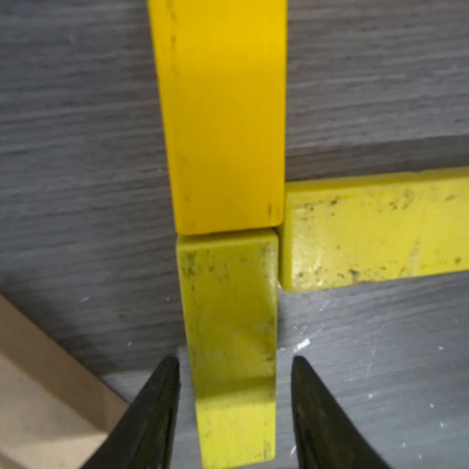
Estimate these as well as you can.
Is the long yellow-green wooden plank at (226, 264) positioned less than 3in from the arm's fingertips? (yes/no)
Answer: Yes.
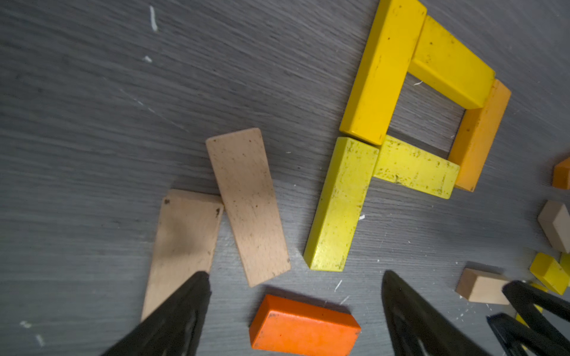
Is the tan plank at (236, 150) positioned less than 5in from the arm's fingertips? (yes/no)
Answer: Yes.
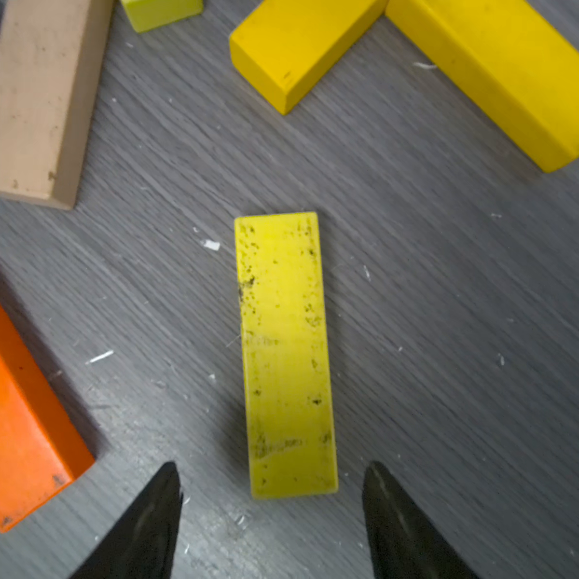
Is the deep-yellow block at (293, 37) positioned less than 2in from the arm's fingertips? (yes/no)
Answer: No.
